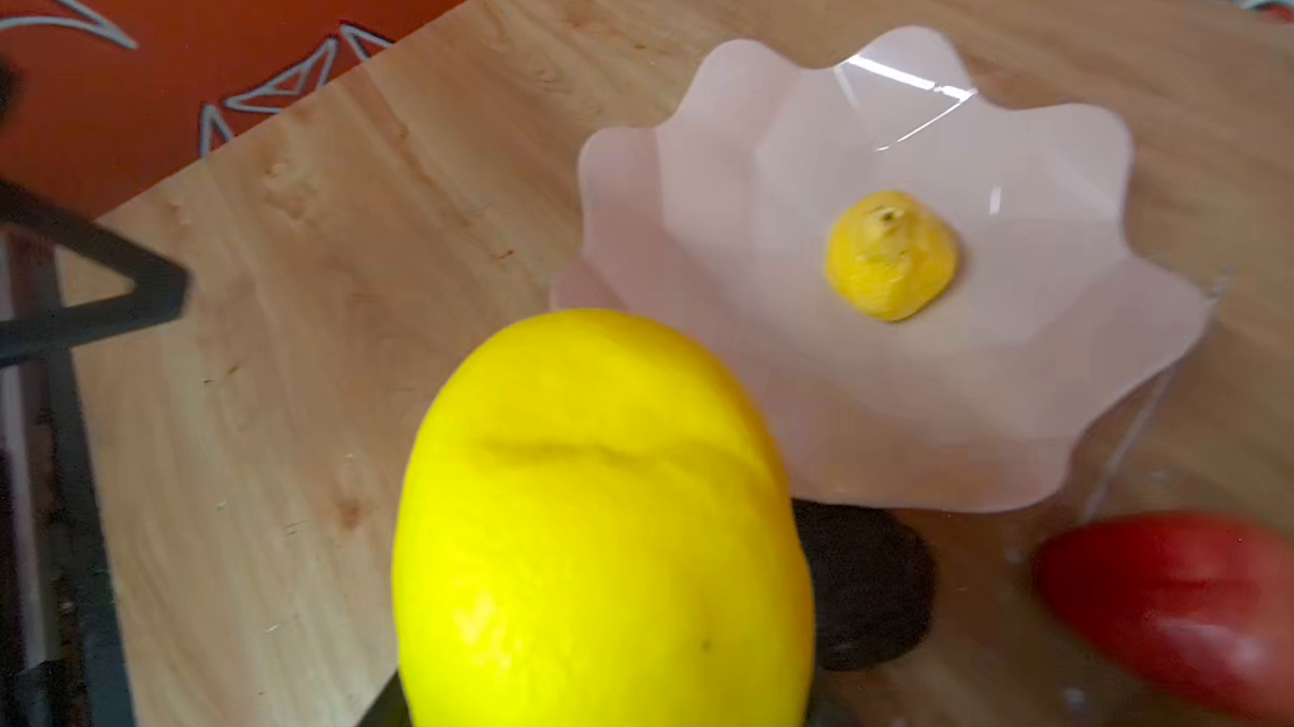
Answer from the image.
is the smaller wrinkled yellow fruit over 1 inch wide yes
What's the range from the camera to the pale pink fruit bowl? 10.3 inches
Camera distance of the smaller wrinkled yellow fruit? 10.8 inches
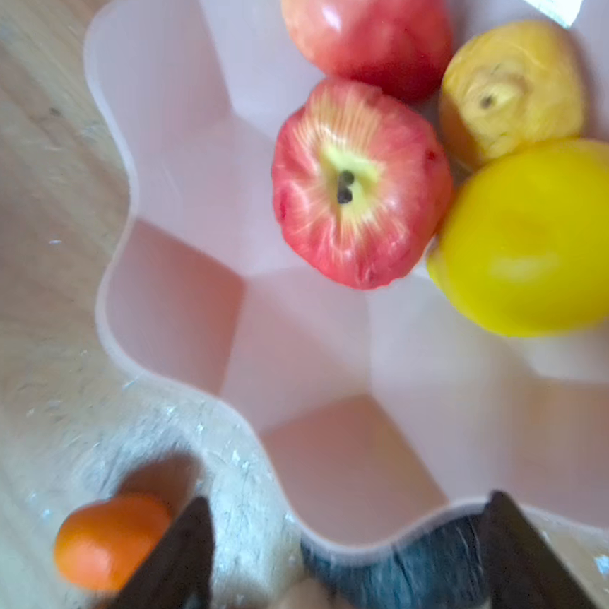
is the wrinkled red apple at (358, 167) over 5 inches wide no
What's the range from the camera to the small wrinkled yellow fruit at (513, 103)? 6.6 inches
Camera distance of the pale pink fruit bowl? 7.4 inches
